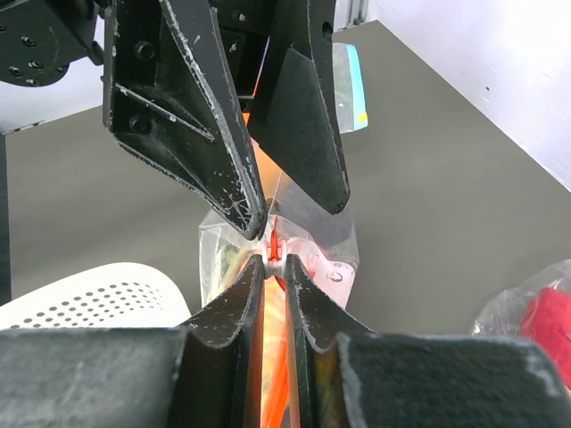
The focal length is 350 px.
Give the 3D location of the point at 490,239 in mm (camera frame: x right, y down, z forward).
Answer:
(255, 28, 431)

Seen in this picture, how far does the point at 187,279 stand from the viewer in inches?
16.47

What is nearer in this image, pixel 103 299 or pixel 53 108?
pixel 103 299

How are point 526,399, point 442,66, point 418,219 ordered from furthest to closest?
point 442,66
point 418,219
point 526,399

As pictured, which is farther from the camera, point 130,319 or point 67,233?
point 67,233

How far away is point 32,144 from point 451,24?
690mm

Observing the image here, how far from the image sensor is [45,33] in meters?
0.180

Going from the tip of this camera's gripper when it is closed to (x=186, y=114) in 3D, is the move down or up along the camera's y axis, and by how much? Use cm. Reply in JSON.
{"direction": "up", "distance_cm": 5.8}

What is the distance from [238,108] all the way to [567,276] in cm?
37.7

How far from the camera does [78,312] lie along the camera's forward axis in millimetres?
353

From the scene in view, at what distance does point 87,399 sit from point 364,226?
434 mm

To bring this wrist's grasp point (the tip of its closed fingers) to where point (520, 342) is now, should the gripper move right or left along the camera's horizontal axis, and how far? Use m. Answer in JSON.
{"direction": "right", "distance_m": 0.027}

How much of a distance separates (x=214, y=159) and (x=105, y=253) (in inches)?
15.11

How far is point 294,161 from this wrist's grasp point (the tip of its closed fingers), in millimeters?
50

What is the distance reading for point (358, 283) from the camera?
0.407m

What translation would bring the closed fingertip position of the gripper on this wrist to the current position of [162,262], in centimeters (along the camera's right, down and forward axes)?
(-14.8, 3.6, 28.3)

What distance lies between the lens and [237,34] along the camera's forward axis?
157mm

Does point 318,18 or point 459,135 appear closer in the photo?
point 318,18

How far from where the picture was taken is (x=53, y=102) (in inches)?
24.36

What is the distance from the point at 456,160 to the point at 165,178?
418 mm

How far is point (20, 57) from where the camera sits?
189 mm

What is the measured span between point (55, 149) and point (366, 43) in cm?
57.0

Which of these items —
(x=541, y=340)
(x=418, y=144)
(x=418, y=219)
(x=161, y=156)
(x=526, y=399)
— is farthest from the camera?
(x=418, y=144)

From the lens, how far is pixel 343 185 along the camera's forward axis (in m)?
0.148

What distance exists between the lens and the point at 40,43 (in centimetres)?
18.4

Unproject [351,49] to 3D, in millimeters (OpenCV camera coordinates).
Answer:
(103, -260, 538)

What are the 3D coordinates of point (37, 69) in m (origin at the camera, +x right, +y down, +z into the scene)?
(-0.143, -0.085, 0.199)
